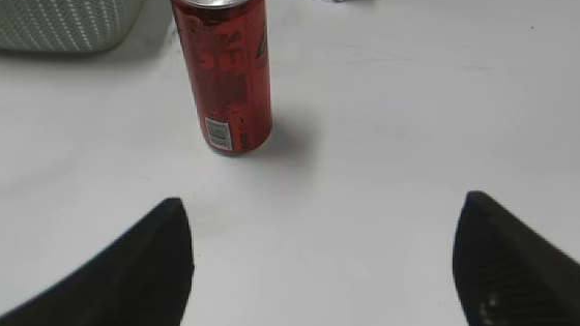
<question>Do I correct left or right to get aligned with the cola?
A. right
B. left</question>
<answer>B</answer>
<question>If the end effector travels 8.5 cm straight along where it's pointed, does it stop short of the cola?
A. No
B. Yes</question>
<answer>B</answer>
